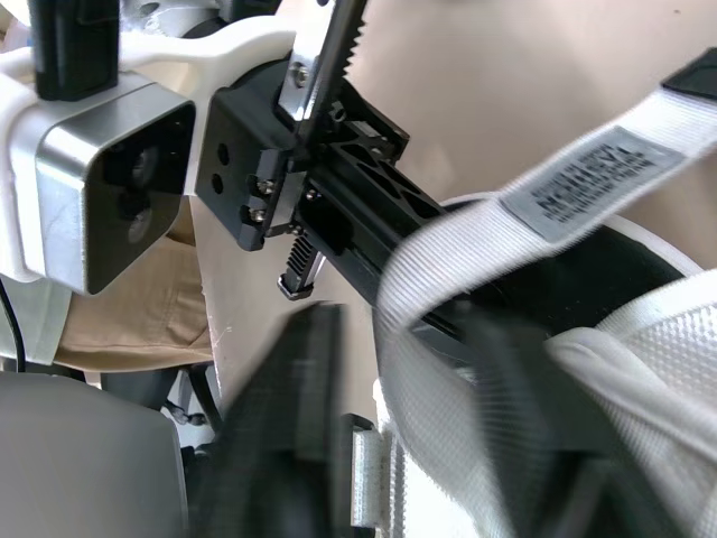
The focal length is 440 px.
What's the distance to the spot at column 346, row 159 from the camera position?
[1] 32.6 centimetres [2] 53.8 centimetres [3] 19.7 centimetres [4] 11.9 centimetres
4
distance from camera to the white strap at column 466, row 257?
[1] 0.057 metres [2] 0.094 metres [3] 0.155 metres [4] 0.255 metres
2
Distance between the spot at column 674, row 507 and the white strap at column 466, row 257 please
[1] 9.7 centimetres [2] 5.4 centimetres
2
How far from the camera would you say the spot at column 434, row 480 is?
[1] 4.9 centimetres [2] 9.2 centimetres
2
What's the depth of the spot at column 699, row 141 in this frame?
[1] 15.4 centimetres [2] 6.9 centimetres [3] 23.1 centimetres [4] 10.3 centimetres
4
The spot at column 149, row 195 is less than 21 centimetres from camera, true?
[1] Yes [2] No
1
